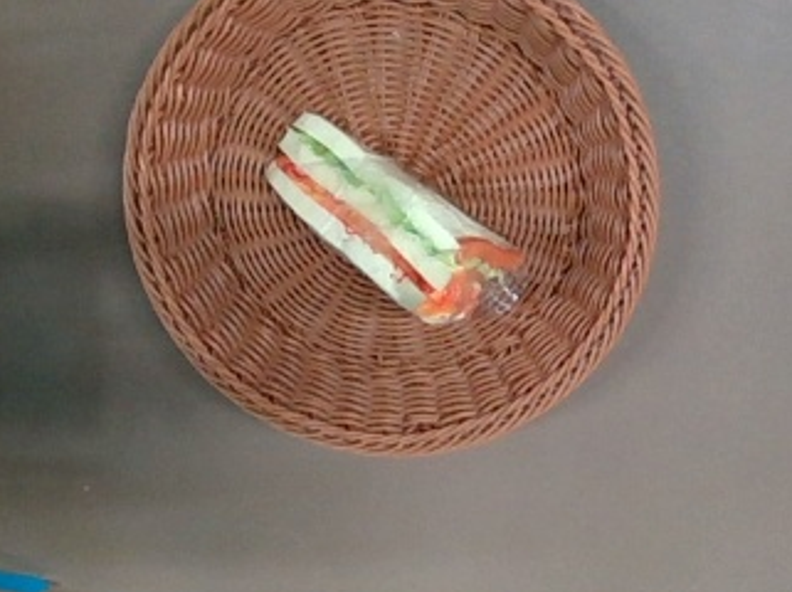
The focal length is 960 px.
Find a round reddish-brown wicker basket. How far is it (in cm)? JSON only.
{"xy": [255, 53], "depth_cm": 53.8}
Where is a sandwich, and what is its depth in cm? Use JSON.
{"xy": [393, 223], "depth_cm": 48.3}
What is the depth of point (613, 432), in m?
0.623
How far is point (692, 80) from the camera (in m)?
0.553
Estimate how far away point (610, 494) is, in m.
0.637
